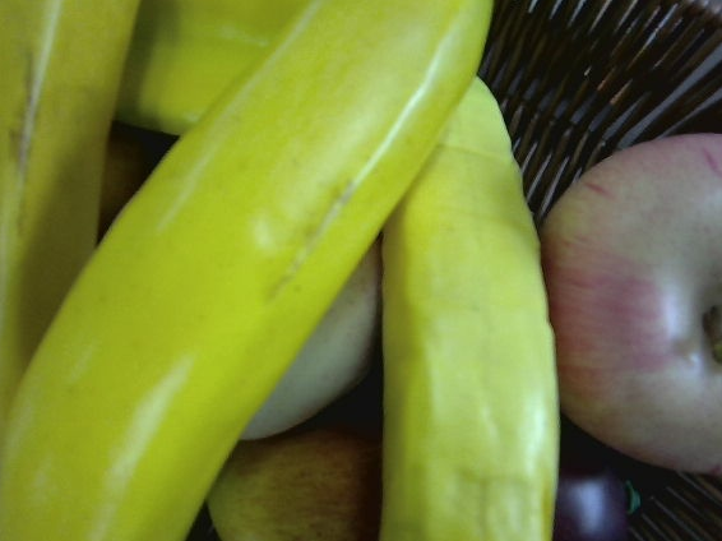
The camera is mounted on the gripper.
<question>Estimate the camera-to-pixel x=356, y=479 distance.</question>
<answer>15.7 centimeters</answer>
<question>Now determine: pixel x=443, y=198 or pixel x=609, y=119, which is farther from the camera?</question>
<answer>pixel x=609, y=119</answer>
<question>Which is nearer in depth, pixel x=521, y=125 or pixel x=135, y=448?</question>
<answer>pixel x=135, y=448</answer>
